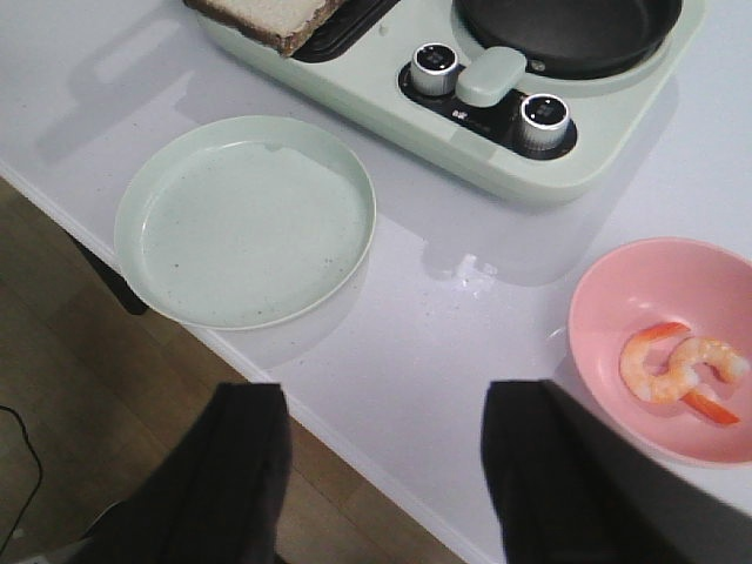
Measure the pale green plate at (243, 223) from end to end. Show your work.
Actual span ≈ 18.3 cm
Opposite edges: (116, 222), (374, 222)
Apparent span = 374 - 116 = 258 px
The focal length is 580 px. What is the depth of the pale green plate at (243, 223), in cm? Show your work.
Distance = focal length · actual span / apparent span = 580 · 18.3 / 258 = 41.1 cm
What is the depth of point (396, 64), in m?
0.429
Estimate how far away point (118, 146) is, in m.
0.478
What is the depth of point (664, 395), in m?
0.344
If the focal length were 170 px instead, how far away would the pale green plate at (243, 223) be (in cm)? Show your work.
Distance = focal length · actual span / apparent span = 170 · 18.3 / 258 = 12.1 cm
